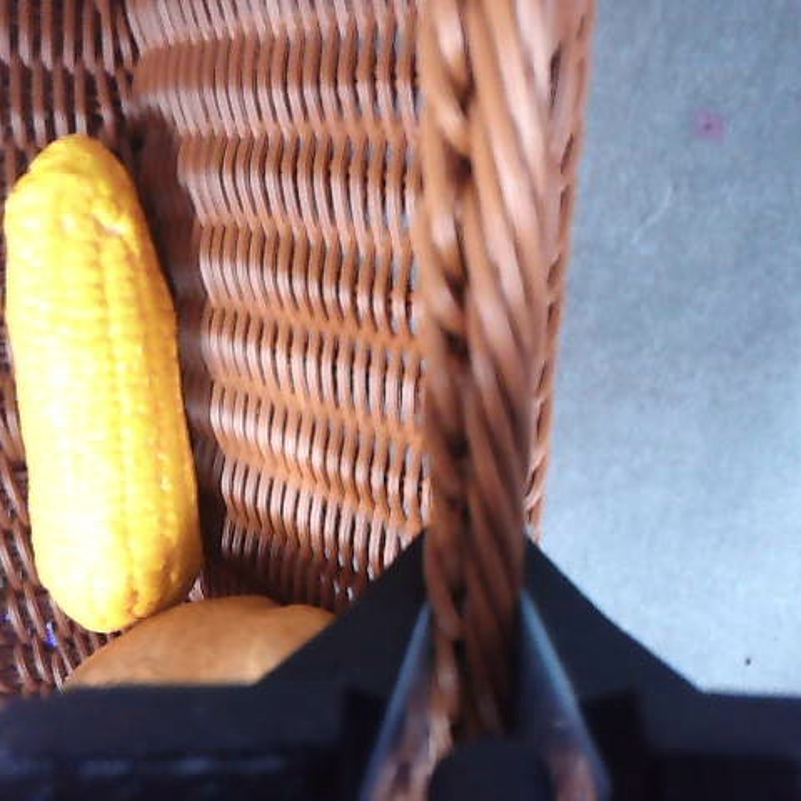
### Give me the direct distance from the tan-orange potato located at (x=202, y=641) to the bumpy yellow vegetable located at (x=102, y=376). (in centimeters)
7.5

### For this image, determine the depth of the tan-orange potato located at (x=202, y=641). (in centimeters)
19.0

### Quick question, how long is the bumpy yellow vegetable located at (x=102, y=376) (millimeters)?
135

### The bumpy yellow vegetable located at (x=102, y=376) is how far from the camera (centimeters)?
20.1

